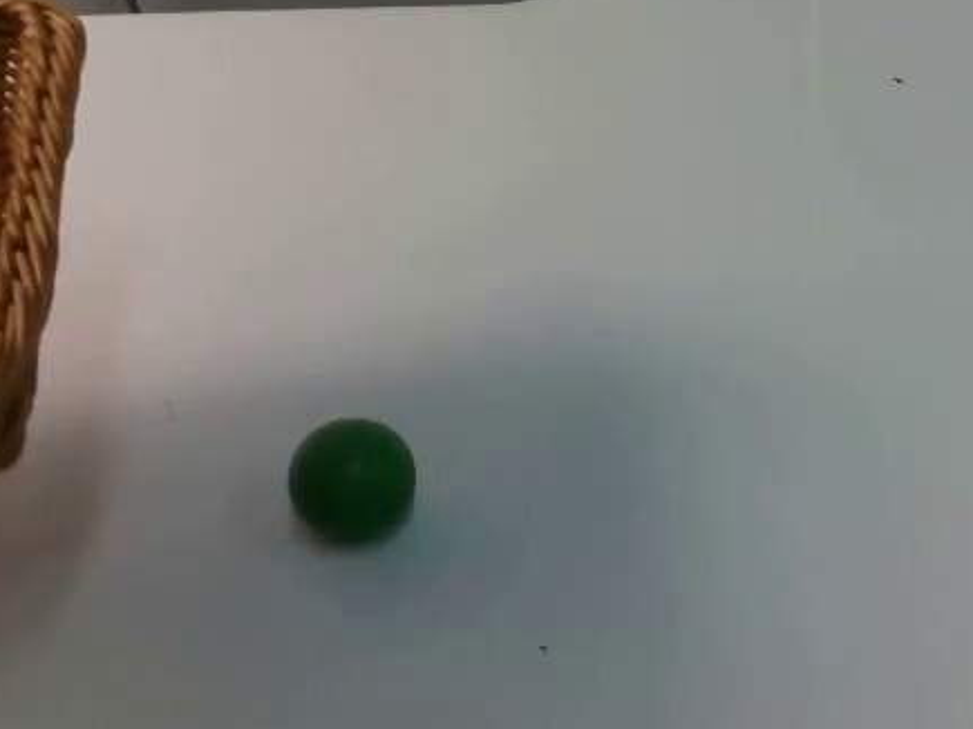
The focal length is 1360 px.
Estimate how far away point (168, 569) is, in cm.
47.9
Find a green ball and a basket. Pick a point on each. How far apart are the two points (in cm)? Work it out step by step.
Green ball: pixel (354, 468), depth ≈ 46.6 cm
Basket: pixel (16, 48), depth ≈ 44.8 cm
Offset in the image plane ≈ 17.4 cm
Depth offset = 46.6 − 44.8 = 1.8 cm
Distance = √(offset in the image plane² + depth offset²) = √(17.4² + 1.8²) = 17.5 cm
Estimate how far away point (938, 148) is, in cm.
64.0
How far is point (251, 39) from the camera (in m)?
0.723
